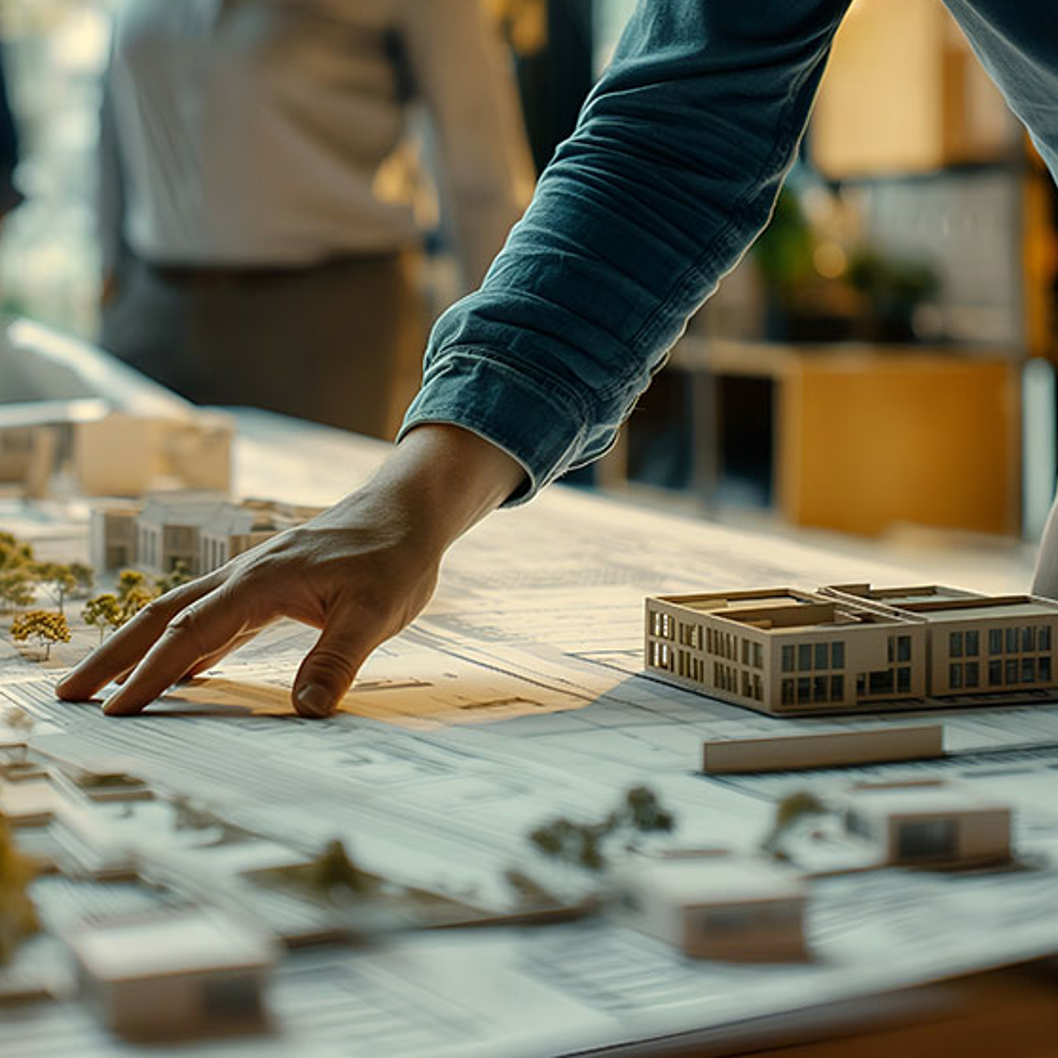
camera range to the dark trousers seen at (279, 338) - 2.97 metres.
